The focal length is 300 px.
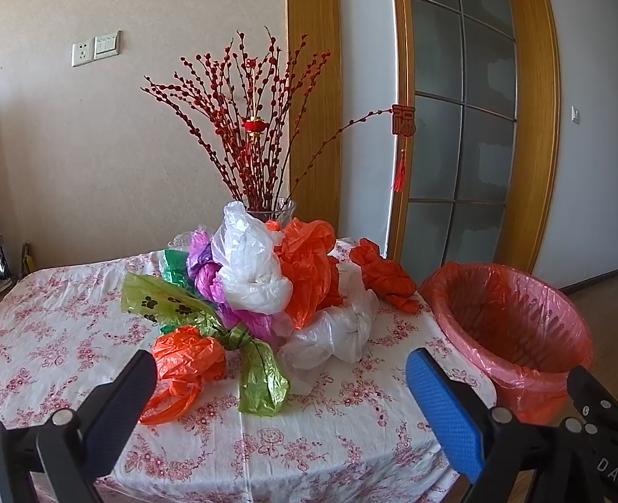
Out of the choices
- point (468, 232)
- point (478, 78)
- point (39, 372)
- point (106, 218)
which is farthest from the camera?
point (468, 232)

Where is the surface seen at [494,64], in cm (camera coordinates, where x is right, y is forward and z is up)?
(100.3, 114.0, 99.4)

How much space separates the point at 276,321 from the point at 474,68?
1573 millimetres

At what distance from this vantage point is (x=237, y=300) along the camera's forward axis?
0.266 metres

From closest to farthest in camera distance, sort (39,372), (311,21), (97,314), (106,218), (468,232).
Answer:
(39,372) < (97,314) < (311,21) < (106,218) < (468,232)

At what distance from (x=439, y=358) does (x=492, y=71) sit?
1.606 metres

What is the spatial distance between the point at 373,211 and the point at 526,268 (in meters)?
1.081

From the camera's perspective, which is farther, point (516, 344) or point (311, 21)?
point (311, 21)

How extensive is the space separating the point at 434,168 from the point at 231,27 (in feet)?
3.513

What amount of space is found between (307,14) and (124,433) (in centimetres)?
97.7

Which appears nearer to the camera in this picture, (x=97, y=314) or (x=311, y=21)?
(x=97, y=314)

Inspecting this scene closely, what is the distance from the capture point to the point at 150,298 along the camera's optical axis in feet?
0.758

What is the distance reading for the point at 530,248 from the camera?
1.326 meters

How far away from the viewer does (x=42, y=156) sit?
66.3cm

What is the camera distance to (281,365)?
0.842 ft

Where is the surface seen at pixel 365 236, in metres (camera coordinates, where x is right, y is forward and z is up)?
(0.198, 1.043, 0.055)

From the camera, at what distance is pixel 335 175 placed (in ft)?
2.986

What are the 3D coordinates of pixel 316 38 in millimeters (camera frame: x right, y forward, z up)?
(37, 724, 626)

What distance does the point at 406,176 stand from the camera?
0.964 metres

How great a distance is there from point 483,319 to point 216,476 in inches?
19.90

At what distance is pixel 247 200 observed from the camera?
626 mm

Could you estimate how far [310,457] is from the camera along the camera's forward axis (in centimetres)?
19.0

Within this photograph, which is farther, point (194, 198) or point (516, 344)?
point (194, 198)
